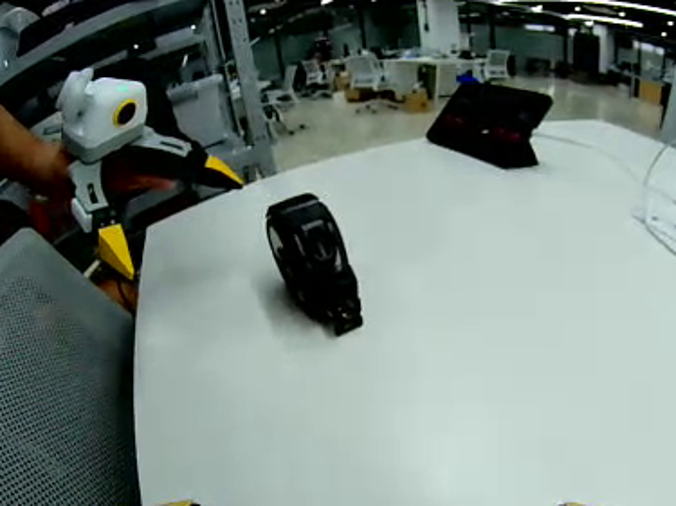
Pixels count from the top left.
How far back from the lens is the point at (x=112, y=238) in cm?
25.8 cm

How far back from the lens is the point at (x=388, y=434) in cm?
19.4 cm

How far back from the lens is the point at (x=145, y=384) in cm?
25.9 cm

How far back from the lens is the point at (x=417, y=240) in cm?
35.6 cm

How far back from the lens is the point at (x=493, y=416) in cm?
19.0 cm

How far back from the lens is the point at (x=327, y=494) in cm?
16.9 cm

